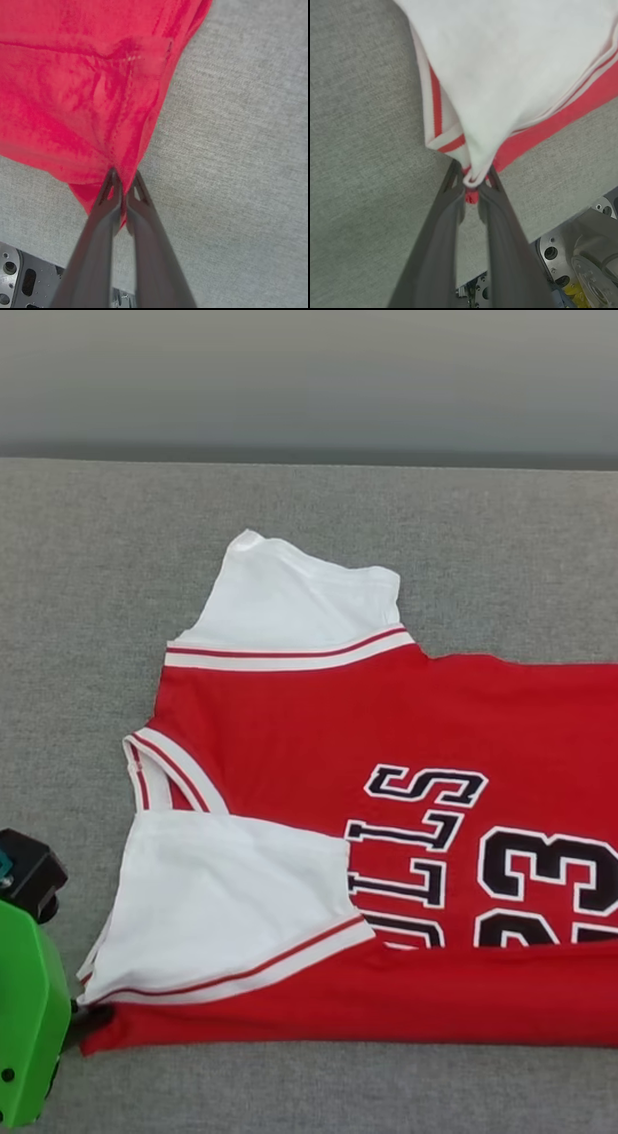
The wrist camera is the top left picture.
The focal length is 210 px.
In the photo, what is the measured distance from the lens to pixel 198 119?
121 mm

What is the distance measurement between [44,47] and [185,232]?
13.5 cm

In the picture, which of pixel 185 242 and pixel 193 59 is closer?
pixel 193 59

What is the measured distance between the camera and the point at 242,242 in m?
0.138

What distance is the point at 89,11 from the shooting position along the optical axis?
0.103 meters

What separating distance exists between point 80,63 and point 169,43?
1.80 inches

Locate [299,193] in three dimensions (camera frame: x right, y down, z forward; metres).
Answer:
(0.080, 0.022, 0.132)

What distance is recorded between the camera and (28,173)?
127 millimetres

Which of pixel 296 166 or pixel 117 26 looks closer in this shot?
pixel 117 26

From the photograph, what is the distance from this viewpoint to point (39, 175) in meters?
0.127

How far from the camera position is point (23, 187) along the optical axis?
12.9cm

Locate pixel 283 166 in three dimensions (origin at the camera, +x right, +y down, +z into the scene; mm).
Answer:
(69, 7, 128)

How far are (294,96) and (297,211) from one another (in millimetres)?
64

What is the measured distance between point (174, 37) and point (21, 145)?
10.2cm

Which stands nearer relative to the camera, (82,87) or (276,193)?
(82,87)

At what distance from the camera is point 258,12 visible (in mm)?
112

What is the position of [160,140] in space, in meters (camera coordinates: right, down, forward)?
(0.003, -0.008, 0.123)

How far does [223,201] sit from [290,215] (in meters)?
0.038

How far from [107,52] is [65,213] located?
0.104m

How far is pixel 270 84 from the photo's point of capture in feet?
0.389

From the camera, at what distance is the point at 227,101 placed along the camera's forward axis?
0.391 ft
